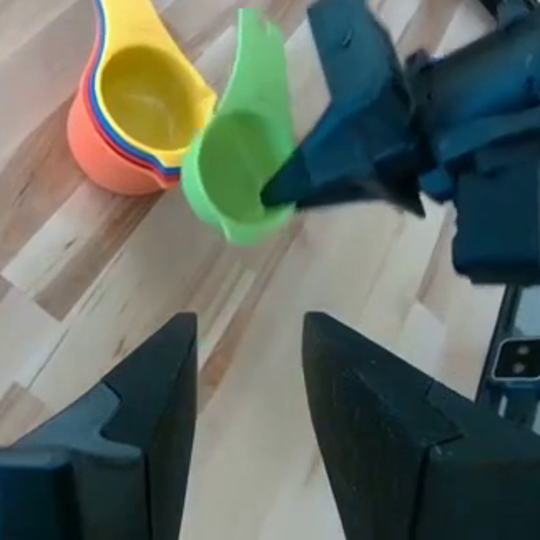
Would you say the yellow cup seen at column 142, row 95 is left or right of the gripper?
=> Left, that's it.
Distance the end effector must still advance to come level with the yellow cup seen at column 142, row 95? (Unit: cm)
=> 25.5 centimetres or so.
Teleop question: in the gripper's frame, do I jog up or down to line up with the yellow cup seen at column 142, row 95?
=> Move up.
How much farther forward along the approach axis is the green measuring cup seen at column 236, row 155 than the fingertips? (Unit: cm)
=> I'd say 19.5 centimetres.
